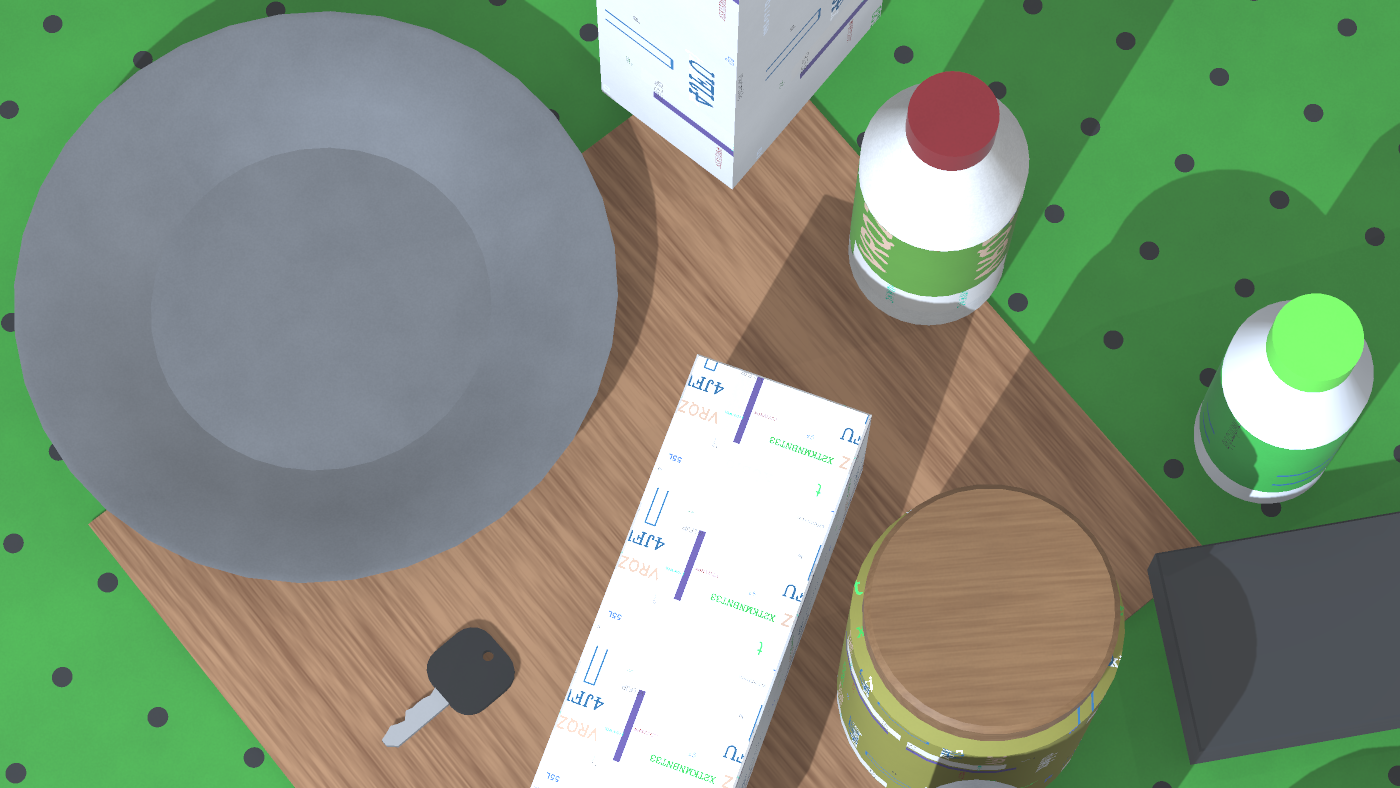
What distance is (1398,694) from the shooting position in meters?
1.199

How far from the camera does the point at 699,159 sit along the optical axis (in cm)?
127.5

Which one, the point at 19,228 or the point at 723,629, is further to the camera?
the point at 19,228

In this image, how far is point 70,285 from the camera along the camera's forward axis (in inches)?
49.23

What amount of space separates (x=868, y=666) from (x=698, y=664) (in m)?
0.068

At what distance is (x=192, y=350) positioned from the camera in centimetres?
125.5

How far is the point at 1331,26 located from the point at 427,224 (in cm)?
34.2

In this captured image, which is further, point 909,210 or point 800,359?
point 800,359

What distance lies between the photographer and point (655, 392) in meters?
1.256

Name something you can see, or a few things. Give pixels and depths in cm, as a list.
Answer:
- bottle (936, 199): 116.4 cm

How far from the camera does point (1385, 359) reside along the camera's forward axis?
1.263 meters

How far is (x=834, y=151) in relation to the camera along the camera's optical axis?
1.283 metres

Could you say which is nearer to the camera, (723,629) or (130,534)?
(723,629)

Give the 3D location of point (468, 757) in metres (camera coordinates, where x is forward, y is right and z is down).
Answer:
(1.216, -0.080, 0.126)

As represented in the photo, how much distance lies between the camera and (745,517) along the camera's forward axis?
1.169 m

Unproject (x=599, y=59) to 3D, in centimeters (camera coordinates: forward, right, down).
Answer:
(129.6, -3.7, -12.3)

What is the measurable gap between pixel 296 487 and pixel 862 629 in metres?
0.233

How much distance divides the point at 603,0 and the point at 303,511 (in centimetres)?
20.7
